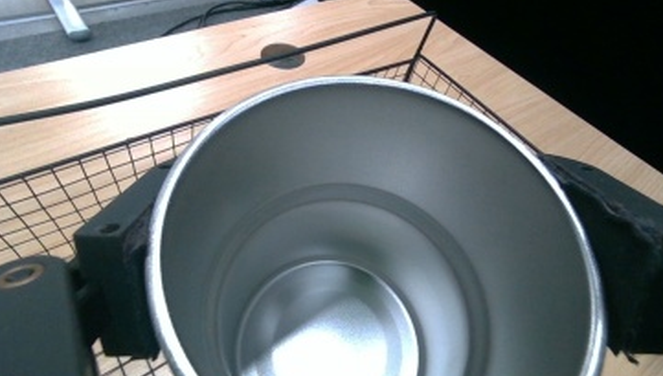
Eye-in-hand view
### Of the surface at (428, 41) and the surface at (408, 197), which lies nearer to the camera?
Of the surface at (428, 41) and the surface at (408, 197), nearest the camera position is the surface at (408, 197).

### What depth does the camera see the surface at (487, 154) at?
The distance from the camera to the surface at (487, 154) is 8 cm.

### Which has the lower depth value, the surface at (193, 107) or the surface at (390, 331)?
Out of the surface at (193, 107) and the surface at (390, 331), closest to the camera is the surface at (390, 331).

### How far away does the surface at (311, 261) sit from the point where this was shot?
The depth of the surface at (311, 261) is 12 cm.

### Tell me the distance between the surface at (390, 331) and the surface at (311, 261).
The distance of the surface at (390, 331) from the surface at (311, 261) is about 3 cm.

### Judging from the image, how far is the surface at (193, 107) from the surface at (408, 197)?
Measured point to point, the surface at (193, 107) and the surface at (408, 197) are 32 cm apart.

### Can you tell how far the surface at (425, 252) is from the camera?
The surface at (425, 252) lies at roughly 10 cm from the camera.

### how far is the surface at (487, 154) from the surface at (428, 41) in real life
From the surface at (428, 41) to the surface at (487, 154) it is 48 cm.

